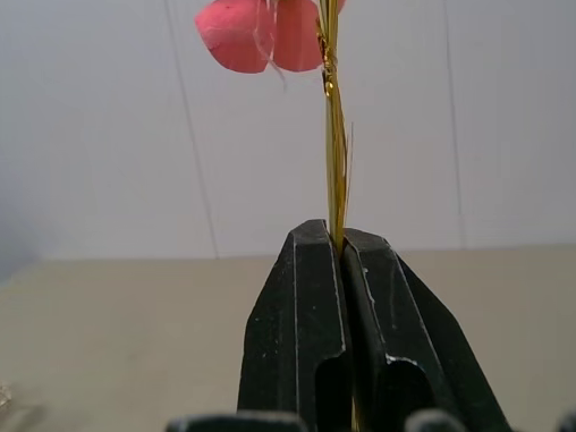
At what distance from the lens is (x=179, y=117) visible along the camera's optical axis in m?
0.738

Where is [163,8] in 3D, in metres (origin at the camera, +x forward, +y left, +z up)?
(0.688, 0.194, 0.325)

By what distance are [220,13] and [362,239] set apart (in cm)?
6.5

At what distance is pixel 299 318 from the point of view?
0.206 ft

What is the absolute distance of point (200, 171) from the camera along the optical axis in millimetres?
753

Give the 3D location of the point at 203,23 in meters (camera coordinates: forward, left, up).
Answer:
(0.105, 0.020, 0.046)

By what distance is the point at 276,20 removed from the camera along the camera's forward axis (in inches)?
4.37

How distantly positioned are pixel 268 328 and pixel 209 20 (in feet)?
0.249

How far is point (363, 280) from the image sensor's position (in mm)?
70

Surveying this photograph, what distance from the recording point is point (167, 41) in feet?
2.308

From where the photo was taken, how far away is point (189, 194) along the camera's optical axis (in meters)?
0.770

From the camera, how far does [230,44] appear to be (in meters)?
0.107

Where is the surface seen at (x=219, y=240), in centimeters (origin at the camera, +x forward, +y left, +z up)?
(77.6, 11.7, -4.3)

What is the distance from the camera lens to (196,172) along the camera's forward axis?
0.756m
